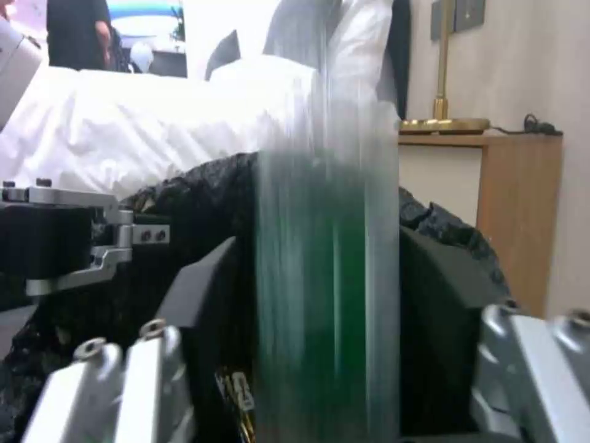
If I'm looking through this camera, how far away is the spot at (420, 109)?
Its depth is about 107.3 cm.
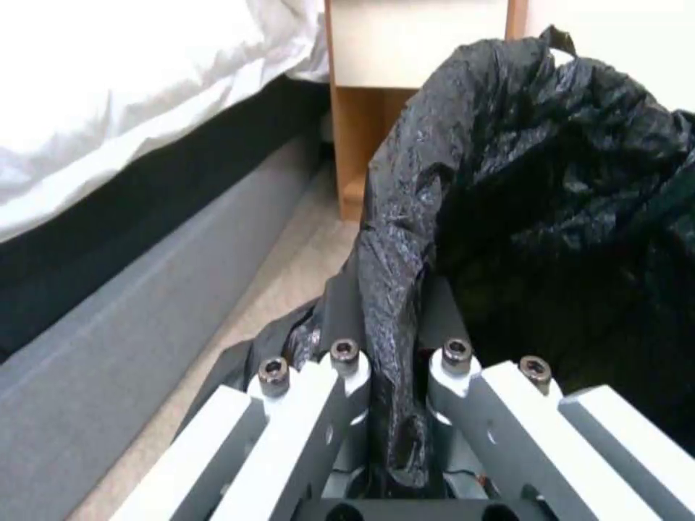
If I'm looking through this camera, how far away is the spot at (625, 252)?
Its depth is about 18.4 cm.
